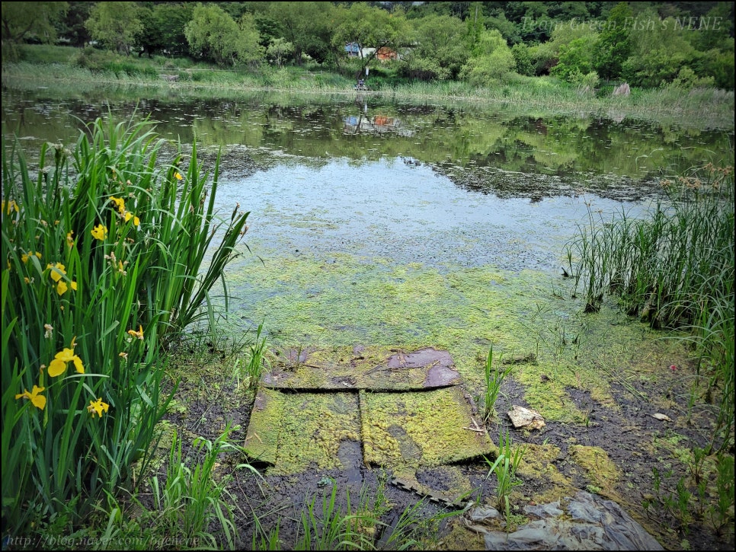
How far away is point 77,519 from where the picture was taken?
1284mm

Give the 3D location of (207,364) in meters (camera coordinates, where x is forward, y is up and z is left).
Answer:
(2.18, -0.37, 0.67)

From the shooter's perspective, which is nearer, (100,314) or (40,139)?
(100,314)

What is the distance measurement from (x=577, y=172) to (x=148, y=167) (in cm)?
590

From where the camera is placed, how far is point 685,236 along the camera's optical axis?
102 inches

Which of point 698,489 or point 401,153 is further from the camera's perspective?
point 401,153

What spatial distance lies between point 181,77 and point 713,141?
36.0 feet

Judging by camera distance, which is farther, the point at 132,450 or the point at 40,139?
the point at 40,139

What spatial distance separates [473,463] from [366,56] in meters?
23.0

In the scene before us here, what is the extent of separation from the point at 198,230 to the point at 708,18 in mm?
4303

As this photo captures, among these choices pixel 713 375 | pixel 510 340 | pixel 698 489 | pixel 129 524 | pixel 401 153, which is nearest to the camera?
pixel 129 524

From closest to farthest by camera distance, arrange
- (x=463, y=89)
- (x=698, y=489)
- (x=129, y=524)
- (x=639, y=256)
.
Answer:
(x=129, y=524), (x=698, y=489), (x=639, y=256), (x=463, y=89)

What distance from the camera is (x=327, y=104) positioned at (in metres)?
14.6

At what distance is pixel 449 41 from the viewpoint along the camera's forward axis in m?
23.2

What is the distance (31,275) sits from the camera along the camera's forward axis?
1.19 metres

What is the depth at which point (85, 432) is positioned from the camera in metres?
1.31

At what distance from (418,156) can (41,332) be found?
655cm

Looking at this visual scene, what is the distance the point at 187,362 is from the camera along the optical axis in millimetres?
2178

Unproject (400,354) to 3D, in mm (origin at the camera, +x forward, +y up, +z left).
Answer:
(2338, -351, -145)

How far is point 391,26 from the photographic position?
23.5 m

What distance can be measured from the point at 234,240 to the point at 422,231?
7.43 ft

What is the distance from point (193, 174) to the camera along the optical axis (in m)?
2.15

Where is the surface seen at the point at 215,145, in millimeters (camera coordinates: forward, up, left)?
(6887, 1717, 2013)
